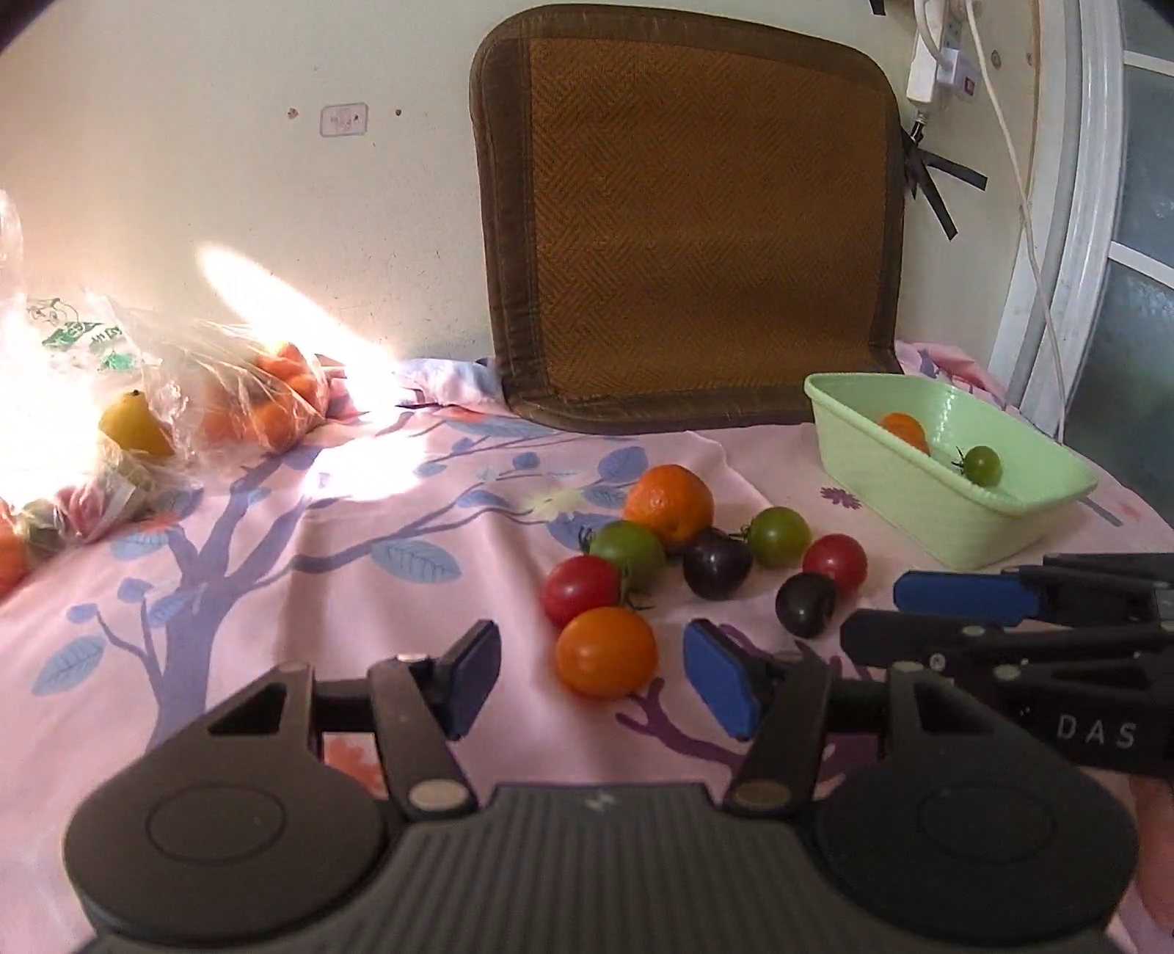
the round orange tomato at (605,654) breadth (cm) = 3.3
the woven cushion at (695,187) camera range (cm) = 36.6
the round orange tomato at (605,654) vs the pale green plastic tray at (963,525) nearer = round orange tomato
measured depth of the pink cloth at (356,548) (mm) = 229
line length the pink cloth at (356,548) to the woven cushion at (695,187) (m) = 0.349
